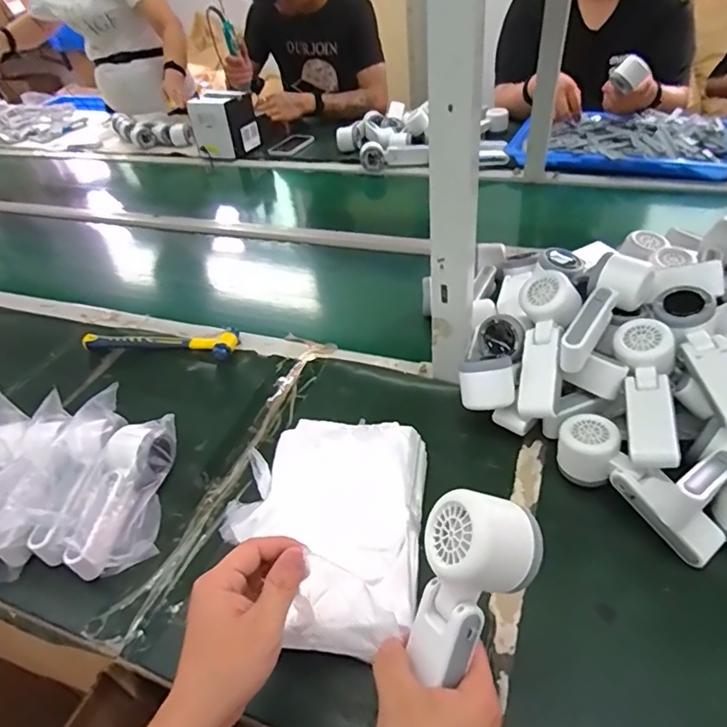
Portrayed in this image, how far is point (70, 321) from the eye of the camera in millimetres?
876

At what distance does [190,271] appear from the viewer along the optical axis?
86.78 inches

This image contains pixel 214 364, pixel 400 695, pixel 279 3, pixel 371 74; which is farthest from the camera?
pixel 371 74

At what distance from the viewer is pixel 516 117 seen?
4.420ft

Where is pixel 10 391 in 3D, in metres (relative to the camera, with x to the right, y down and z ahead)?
(-0.512, 0.040, 0.752)

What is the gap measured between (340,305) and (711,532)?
2092mm

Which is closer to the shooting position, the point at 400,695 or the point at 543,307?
the point at 400,695

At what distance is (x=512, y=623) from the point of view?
44.5 cm

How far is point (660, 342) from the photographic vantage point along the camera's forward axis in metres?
0.53

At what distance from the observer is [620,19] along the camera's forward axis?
138.0cm

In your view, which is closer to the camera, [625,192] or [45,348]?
[45,348]

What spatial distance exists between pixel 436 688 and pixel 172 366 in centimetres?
57.0

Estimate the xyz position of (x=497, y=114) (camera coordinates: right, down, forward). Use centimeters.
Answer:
(34.9, -65.0, 135.1)

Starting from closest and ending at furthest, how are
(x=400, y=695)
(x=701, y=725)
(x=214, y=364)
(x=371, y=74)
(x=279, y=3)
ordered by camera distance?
(x=400, y=695) < (x=701, y=725) < (x=214, y=364) < (x=279, y=3) < (x=371, y=74)

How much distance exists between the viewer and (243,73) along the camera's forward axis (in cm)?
149.9

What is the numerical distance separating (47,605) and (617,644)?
0.52m

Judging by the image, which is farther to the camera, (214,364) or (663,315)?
(214,364)

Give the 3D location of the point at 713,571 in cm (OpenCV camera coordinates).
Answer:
(31.1, 18.5, 46.1)

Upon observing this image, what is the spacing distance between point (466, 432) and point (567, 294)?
0.19 meters

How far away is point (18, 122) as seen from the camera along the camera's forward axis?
1763mm

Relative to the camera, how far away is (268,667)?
1.092 ft

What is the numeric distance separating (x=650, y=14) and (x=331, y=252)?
1.46 meters

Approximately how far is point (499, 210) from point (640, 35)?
700 mm
